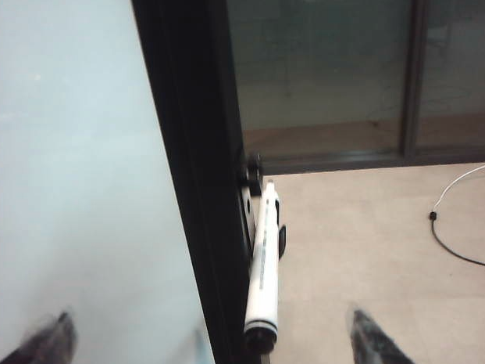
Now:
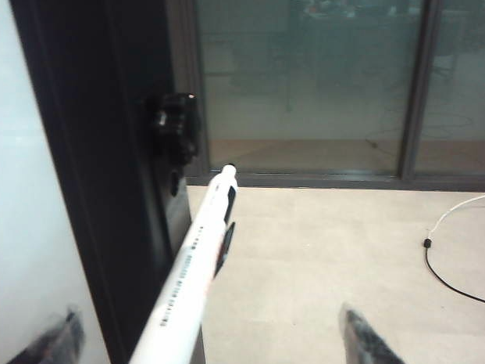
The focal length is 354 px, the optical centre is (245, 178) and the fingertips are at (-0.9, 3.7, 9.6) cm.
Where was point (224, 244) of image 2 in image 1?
[280, 241]
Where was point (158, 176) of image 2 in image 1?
[243, 204]
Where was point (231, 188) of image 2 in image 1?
[276, 200]
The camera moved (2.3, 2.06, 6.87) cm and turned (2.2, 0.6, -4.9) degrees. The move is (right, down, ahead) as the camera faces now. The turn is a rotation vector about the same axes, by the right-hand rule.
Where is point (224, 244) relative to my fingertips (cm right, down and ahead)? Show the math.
Match in image 1: (280, 241)
Lens distortion: small
Corrected for the turn = (280, 241) rotated by (-2.2, -0.6, 4.9) degrees = (270, 258)
Shift in x = 270 - 224 = 46 px
Pixels from centre = 270 - 245 = 25 px
Depth = (focal length * move right - pixels from centre * move ahead) / shift = (354 * 2.3 - 25 * 6.87) / 46 = (814.2 - 171.75) / 46 = 642.45 / 46 = 14.0 cm
Right of the camera = (x - centre x) * depth / focal length = (224 - 245) * 14.0 / 354 = -0.8 cm
Down from the camera = (y - centre y) * depth / focal length = (244 - 178) * 14.0 / 354 = 2.6 cm
Offset = (right, down, depth) - fingertips = (-0.8, 2.6, 14.0) - (-0.9, 3.7, 9.6) = (0.1, -1.1, 4.4) cm
Between the fingers? no
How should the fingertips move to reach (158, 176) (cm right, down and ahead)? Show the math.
Match in image 1: (243, 204)
Lens distortion: small
Corrected for the turn = (243, 204) rotated by (-2.2, -0.6, 4.9) degrees = (236, 217)
Shift in x = 236 - 158 = 78 px
Pixels from centre = 236 - 245 = -9 px
Depth = (focal length * move right - pixels from centre * move ahead) / shift = (354 * 2.3 - (-9) * 6.87) / 78 = (814.2 - (-61.83)) / 78 = 876.03 / 78 = 11.2 cm
Right of the camera = (x - centre x) * depth / focal length = (158 - 245) * 11.2 / 354 = -2.8 cm
Down from the camera = (y - centre y) * depth / focal length = (176 - 178) * 11.2 / 354 = -0.1 cm
Offset = (right, down, depth) - fingertips = (-2.8, -0.1, 11.2) - (-0.9, 3.7, 9.6) = (-1.9, -3.8, 1.6) cm
Between the fingers? no
